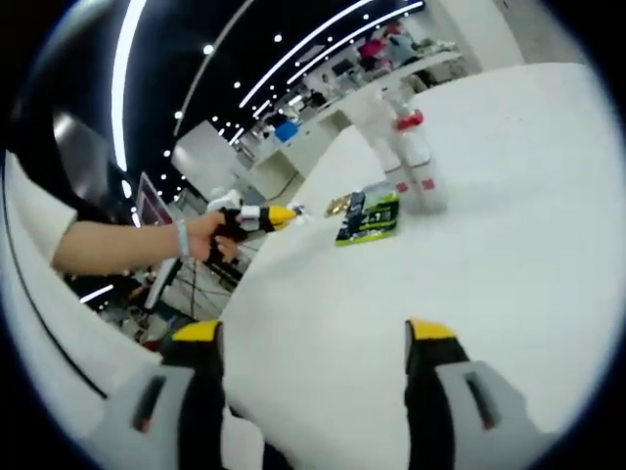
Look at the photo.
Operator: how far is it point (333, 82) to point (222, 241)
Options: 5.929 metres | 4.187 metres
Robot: 5.929 metres
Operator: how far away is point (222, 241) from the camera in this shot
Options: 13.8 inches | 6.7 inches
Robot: 13.8 inches
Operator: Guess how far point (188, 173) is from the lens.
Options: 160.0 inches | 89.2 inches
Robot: 160.0 inches
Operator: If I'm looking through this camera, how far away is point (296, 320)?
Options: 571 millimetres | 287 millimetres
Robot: 287 millimetres
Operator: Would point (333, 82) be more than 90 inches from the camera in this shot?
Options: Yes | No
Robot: Yes
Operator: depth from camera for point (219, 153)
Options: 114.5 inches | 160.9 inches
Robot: 160.9 inches
